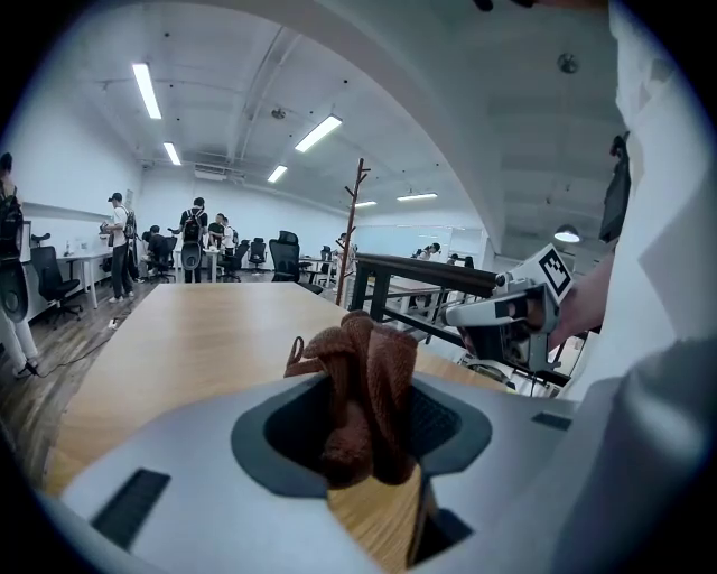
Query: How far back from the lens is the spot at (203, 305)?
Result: 0.52 meters.
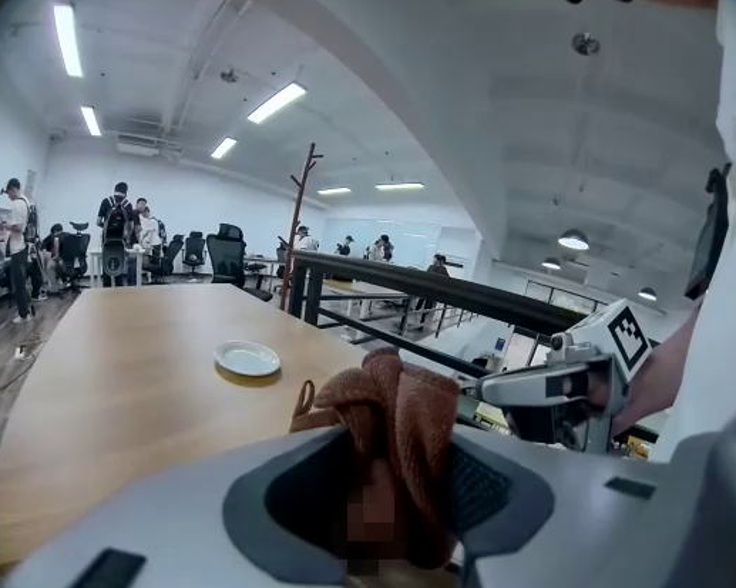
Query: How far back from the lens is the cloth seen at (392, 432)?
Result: 0.08 meters.
